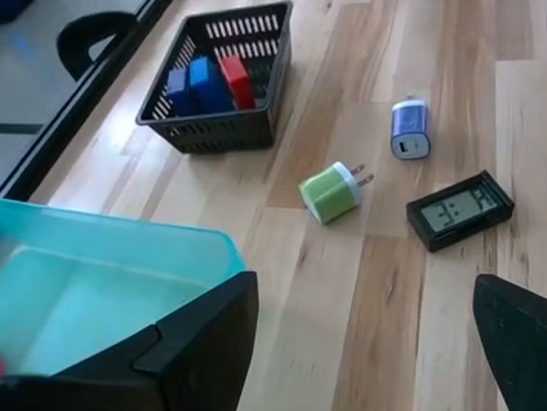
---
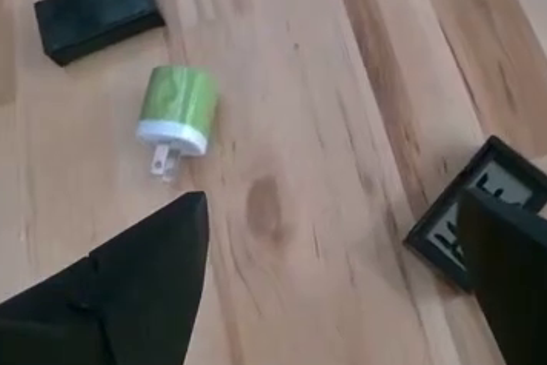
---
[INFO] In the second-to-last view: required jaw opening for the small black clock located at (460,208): 3.6 centimeters.
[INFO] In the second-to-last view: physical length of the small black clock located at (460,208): 6.4 centimeters.
